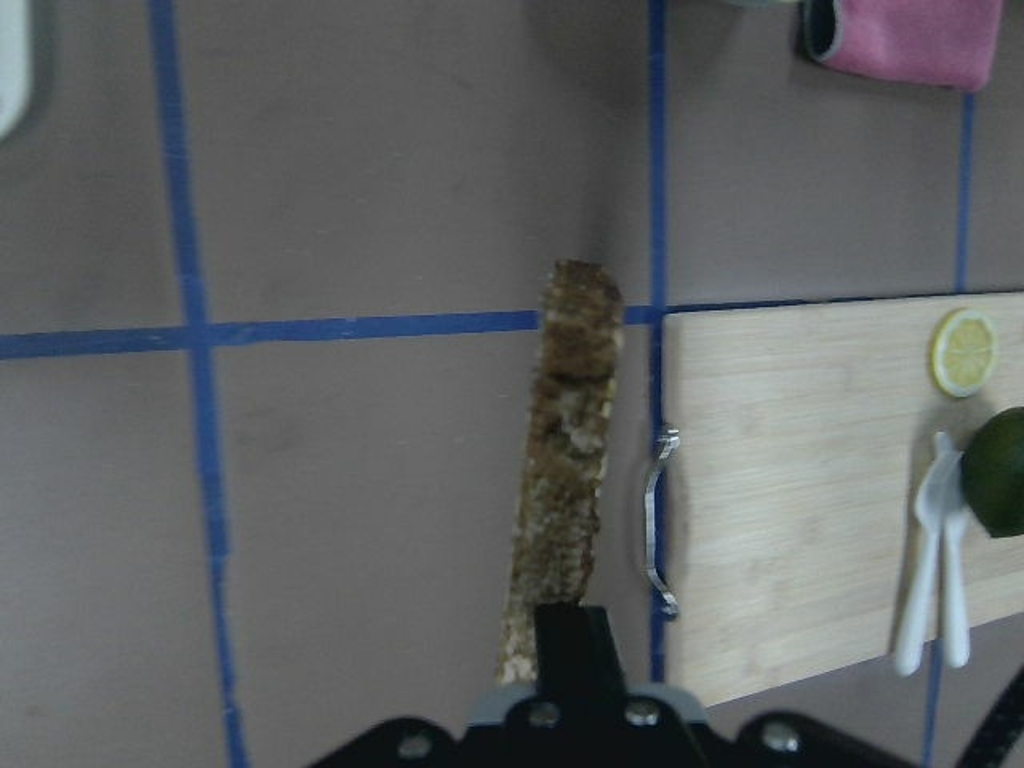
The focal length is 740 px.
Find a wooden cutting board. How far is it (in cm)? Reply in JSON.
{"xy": [805, 408], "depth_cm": 44.3}
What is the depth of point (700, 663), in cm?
43.9
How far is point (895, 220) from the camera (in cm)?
46.1
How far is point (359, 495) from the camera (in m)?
0.360
